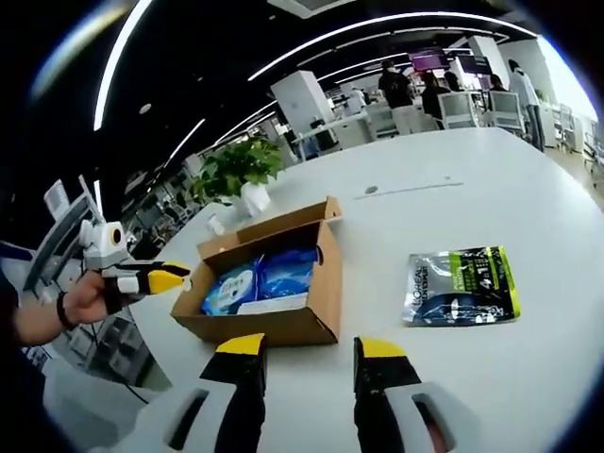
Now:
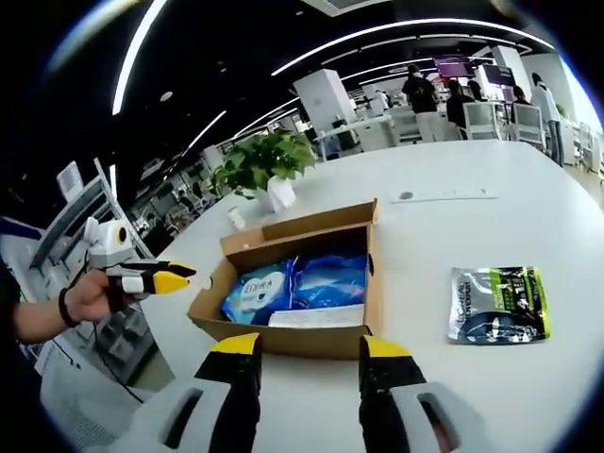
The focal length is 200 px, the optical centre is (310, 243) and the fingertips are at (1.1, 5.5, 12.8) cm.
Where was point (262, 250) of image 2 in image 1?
[234, 252]
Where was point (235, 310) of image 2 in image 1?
[214, 308]
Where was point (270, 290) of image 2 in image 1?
[241, 286]
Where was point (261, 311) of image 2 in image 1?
[233, 306]
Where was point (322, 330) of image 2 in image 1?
[274, 314]
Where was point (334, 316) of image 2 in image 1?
[289, 303]
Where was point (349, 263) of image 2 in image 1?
[305, 257]
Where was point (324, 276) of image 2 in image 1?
[285, 270]
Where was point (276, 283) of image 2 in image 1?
[247, 280]
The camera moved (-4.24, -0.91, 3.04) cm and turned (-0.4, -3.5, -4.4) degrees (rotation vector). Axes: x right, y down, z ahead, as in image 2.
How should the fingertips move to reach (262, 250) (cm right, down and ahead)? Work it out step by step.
Match in image 1: (234, 252)
Lens distortion: too large to triangulate
Depth by eye: about 34.9 cm
Right of the camera = (x - centre x) * depth / focal length = (262 - 310) * 34.9 / 200 = -8.4 cm
Down from the camera = (y - centre y) * depth / focal length = (250 - 243) * 34.9 / 200 = 1.2 cm
From the fingertips = (right, down, depth) - fingertips = (-8.4, 1.2, 34.9) - (1.1, 5.5, 12.8) = (-9.5, -4.3, 22.1) cm
Would closing now pinch that exact spot? no
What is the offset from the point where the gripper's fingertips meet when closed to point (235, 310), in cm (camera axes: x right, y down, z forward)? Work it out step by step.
Match in image 1: (214, 308)
Lens distortion: too large to triangulate
Depth by eye: about 33.0 cm
Right of the camera: about -13.5 cm
Down from the camera: about 12.1 cm
From the fingertips = (right, down, depth) - fingertips = (-13.5, 12.1, 33.0) - (1.1, 5.5, 12.8) = (-14.6, 6.6, 20.2) cm
Would closing now pinch that exact spot? no
